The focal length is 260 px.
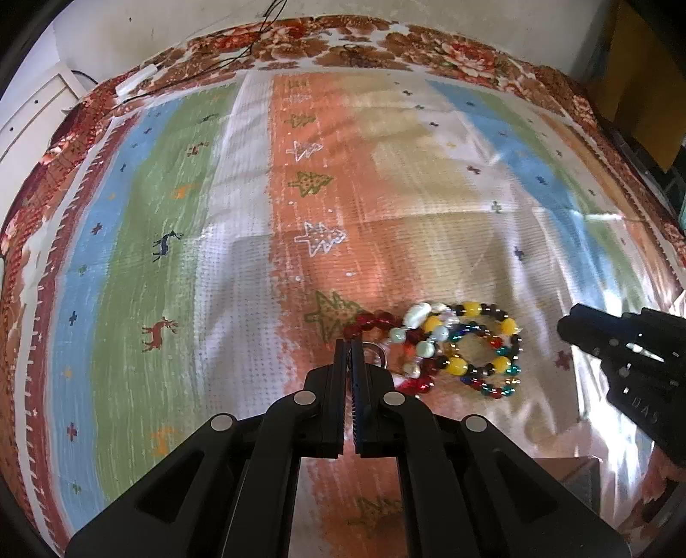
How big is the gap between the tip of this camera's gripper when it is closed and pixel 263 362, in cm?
6.6

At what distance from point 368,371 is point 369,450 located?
34mm

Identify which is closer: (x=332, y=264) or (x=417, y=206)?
(x=332, y=264)

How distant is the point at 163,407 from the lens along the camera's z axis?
13.7cm

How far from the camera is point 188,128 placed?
28.8cm

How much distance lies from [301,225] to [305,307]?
0.246 feet

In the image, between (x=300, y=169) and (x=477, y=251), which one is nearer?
(x=477, y=251)

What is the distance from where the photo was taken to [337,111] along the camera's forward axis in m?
0.31

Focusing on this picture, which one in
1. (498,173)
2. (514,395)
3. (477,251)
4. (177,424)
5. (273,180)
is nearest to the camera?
(177,424)

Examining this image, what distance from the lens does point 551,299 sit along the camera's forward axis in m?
0.20

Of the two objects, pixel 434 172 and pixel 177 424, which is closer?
pixel 177 424

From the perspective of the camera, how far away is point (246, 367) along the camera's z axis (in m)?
0.16

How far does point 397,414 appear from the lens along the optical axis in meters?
0.07

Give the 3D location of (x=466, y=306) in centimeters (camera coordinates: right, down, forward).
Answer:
(9.3, 1.8, 19.1)

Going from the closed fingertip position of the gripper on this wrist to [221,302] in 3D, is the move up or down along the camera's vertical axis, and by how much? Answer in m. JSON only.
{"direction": "up", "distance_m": 0.021}

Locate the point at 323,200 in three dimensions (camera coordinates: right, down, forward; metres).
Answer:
(-0.023, -0.076, 0.233)

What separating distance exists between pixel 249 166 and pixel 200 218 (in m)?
0.08

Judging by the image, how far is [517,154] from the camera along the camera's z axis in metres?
0.31

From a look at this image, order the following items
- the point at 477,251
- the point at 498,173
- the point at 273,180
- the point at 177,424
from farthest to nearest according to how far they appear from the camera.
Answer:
1. the point at 498,173
2. the point at 273,180
3. the point at 477,251
4. the point at 177,424

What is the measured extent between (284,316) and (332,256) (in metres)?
0.06

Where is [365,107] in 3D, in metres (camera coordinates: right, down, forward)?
(0.026, -0.255, 0.322)

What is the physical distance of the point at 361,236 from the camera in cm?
21.8

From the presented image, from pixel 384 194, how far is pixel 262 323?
0.16 m

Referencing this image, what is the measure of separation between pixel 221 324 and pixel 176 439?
9.3cm

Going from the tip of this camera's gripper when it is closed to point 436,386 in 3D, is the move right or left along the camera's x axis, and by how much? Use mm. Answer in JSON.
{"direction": "right", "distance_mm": 62}

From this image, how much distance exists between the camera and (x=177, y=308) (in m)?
0.17

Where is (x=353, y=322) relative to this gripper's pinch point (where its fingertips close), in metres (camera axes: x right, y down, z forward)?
(0.004, -0.007, 0.054)
